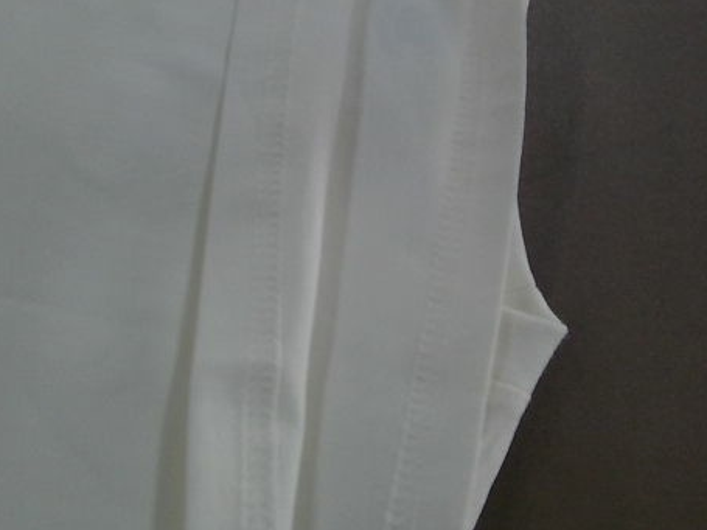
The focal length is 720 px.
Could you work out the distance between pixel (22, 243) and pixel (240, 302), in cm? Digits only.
5
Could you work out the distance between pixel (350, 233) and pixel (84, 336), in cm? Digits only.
7
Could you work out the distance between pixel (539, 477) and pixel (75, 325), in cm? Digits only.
12
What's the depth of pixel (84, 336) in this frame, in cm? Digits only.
17
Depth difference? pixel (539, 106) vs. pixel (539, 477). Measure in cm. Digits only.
3
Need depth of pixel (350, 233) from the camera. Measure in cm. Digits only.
19
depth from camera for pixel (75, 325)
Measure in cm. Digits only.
17
